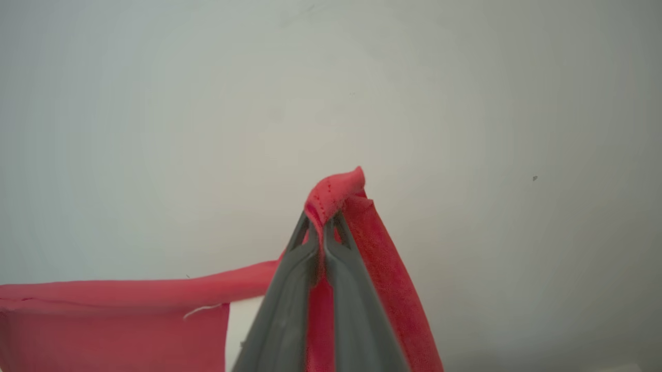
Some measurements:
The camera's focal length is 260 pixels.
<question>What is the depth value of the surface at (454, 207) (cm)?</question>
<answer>35.1 centimeters.</answer>
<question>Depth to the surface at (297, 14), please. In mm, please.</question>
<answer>343 millimeters.</answer>
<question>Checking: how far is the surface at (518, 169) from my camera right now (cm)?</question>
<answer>32.5 centimeters.</answer>
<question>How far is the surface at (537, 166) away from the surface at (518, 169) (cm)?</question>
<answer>2.3 centimeters.</answer>
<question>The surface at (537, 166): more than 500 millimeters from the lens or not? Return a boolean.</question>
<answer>False</answer>
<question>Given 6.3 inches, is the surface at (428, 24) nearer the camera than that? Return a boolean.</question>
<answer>False</answer>
